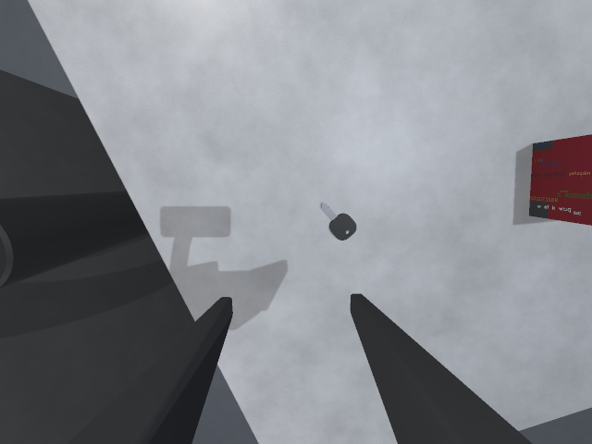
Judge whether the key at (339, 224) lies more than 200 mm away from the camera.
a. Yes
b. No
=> a.
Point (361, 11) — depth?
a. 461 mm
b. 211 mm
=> b.
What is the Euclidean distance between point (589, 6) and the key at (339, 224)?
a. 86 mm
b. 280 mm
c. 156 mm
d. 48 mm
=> b.
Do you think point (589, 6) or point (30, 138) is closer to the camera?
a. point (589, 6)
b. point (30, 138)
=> a.
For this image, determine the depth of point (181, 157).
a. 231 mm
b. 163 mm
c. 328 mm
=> a.
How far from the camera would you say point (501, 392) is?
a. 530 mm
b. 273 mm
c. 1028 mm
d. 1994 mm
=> b.
